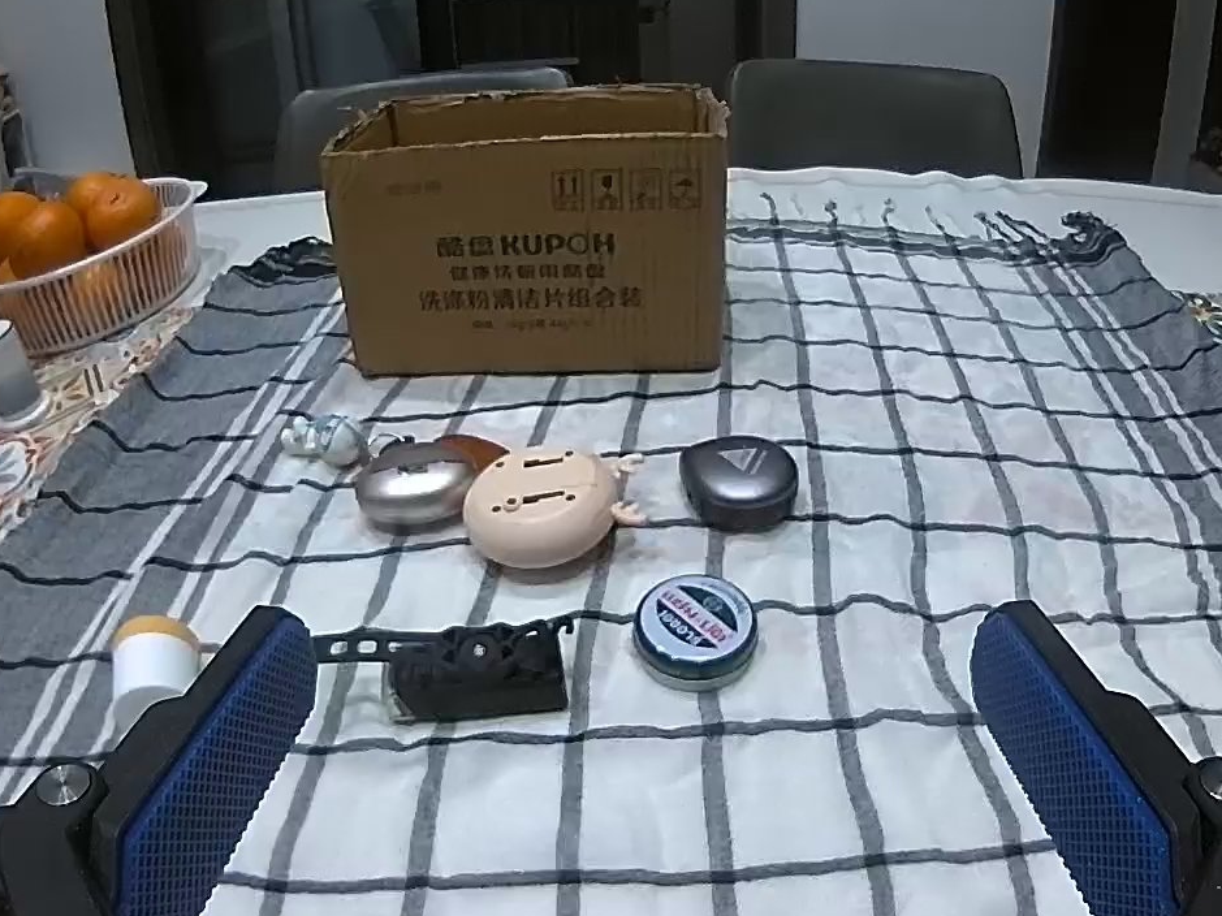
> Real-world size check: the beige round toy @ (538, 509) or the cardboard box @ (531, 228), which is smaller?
The beige round toy
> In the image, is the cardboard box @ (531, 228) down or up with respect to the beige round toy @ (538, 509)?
Up
